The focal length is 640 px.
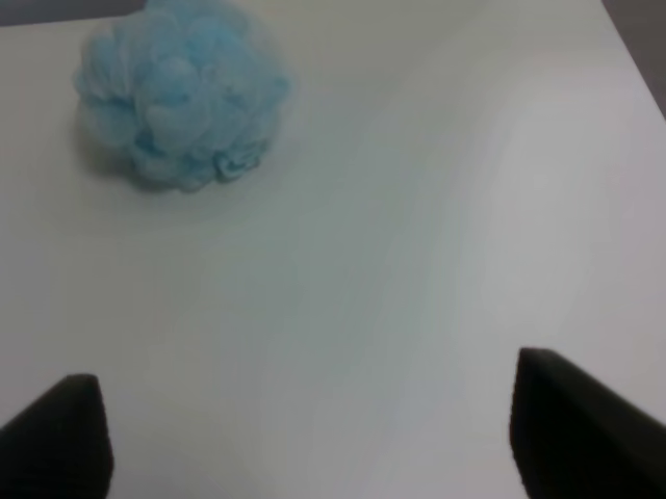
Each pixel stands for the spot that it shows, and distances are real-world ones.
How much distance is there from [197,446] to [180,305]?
9.7 centimetres

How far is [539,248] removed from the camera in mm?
436

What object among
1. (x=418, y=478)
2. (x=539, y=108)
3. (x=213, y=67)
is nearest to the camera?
(x=418, y=478)

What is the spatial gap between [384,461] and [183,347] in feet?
0.472

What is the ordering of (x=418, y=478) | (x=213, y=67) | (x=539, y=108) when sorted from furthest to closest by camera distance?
1. (x=539, y=108)
2. (x=213, y=67)
3. (x=418, y=478)

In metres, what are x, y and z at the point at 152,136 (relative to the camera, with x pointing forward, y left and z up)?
(0.419, 0.122, 0.082)

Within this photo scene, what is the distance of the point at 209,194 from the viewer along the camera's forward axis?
0.476 meters

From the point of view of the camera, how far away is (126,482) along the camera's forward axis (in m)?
0.358

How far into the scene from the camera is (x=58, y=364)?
40.0cm

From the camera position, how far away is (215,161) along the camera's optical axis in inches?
18.20

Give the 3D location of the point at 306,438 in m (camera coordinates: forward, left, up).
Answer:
(0.366, 0.019, -0.100)

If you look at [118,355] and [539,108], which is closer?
[118,355]

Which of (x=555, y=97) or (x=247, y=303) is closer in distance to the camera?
(x=247, y=303)

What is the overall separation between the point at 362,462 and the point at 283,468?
0.145 feet

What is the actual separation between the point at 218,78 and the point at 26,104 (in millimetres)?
227

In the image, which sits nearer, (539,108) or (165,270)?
(165,270)

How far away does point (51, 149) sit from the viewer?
1.667 feet

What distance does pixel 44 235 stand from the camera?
0.458m

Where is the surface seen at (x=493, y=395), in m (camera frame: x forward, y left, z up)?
(0.376, -0.091, -0.078)

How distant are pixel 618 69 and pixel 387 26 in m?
0.202

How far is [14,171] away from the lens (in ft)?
1.624

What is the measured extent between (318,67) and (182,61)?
18.1cm

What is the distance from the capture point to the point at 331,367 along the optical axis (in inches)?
15.40
